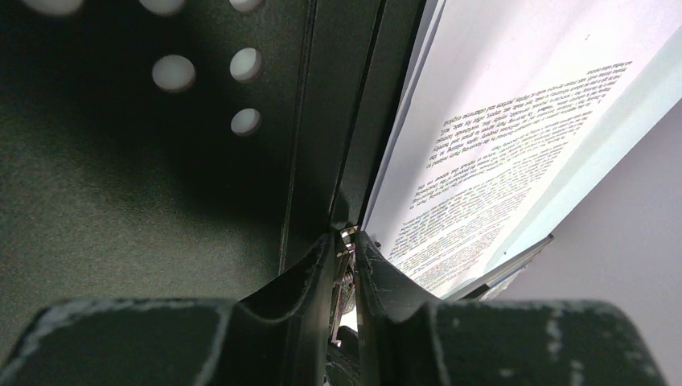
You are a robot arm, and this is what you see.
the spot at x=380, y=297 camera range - 7.7 cm
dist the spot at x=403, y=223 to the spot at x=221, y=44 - 13.2 cm
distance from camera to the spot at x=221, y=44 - 6.9 cm
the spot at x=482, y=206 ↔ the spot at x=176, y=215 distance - 20.9 cm
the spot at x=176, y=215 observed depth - 9.2 cm
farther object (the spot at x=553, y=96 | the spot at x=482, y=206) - the spot at x=482, y=206
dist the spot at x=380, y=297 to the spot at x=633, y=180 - 63.5 cm
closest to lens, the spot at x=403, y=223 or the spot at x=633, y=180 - the spot at x=403, y=223
